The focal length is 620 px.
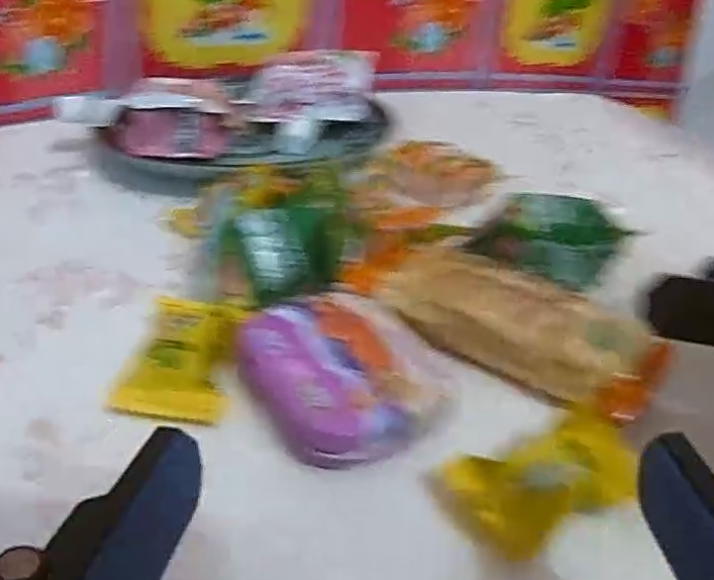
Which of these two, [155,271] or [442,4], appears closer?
[155,271]

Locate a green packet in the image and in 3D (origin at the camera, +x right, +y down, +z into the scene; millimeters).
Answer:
[547,239], at (69, -18, 217)

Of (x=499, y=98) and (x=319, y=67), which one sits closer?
(x=319, y=67)

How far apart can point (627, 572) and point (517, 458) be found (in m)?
0.043

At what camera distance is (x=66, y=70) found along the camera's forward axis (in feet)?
1.197

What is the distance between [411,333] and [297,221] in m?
0.056

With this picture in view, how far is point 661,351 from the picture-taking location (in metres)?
0.190

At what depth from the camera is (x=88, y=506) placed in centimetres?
8.5

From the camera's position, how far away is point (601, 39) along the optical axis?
20.79 inches

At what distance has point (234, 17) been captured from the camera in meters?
0.395

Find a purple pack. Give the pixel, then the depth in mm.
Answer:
[330, 386], 164 mm

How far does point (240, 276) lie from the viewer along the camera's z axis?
0.678ft

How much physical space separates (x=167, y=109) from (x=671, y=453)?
0.277m

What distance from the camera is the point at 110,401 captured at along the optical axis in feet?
0.538

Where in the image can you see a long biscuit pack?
[512,325]

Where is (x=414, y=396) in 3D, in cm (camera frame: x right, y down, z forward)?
(1.5, 2.9, 16.4)

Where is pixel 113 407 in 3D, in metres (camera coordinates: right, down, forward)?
(-0.069, 0.034, 0.164)

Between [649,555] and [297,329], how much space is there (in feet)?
0.388

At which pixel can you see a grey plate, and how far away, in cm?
(169, 169), 27.6 cm

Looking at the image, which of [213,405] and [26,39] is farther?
[26,39]

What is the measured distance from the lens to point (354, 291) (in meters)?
0.201
